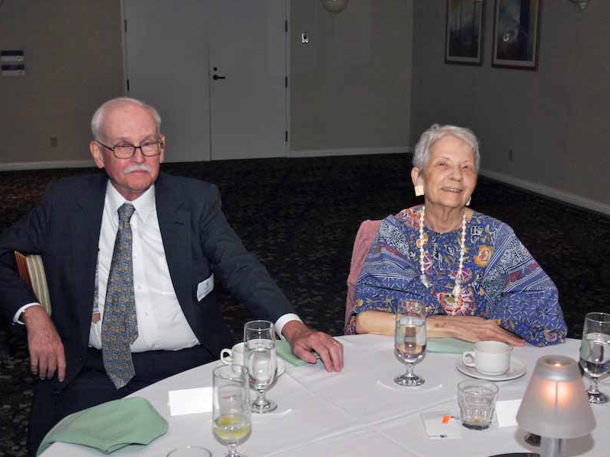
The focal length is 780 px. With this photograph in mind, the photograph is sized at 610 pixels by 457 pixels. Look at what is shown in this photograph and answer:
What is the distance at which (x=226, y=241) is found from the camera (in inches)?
98.0

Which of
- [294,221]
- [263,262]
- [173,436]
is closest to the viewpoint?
[173,436]

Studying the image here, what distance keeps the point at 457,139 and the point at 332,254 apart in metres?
3.52

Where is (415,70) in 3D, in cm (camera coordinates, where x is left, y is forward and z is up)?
(-157, 1111, 226)

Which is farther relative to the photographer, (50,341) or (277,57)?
(277,57)

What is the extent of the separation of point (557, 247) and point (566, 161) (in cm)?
198

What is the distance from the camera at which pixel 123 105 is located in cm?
238

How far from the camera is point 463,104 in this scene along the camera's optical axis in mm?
9826

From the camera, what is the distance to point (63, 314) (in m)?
2.41

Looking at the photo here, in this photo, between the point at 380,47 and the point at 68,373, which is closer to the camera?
the point at 68,373

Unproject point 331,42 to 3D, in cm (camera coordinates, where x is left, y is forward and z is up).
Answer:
(-36, 1067, 255)

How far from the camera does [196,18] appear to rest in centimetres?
1008

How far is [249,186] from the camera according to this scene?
8738 millimetres

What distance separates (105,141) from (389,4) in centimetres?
914

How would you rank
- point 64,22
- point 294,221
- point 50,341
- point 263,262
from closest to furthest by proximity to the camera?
point 50,341
point 263,262
point 294,221
point 64,22

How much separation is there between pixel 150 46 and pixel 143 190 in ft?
26.2

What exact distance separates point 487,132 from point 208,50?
12.4 feet

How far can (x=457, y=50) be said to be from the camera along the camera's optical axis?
32.3ft

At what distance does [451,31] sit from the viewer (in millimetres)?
9960

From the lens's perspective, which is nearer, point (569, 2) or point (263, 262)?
point (263, 262)

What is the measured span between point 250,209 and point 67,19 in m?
3.86

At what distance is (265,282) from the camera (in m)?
2.38

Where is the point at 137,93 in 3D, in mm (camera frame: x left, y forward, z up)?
(2157, 10050, 1744)
